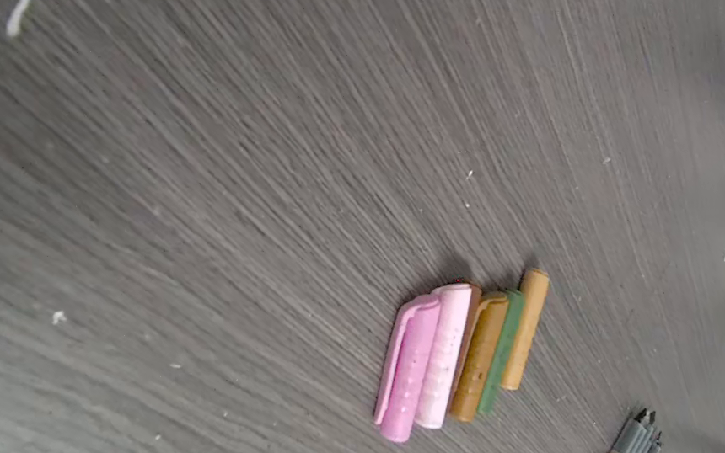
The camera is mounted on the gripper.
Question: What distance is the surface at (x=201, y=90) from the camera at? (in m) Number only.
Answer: 0.156

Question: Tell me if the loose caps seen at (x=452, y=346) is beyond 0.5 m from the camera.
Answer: nope

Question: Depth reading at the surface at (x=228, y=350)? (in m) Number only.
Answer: 0.181

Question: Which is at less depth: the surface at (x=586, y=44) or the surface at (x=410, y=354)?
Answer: surface at (x=410, y=354)

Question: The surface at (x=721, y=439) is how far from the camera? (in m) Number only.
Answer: 0.654

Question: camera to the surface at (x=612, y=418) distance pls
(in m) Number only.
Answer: 0.410

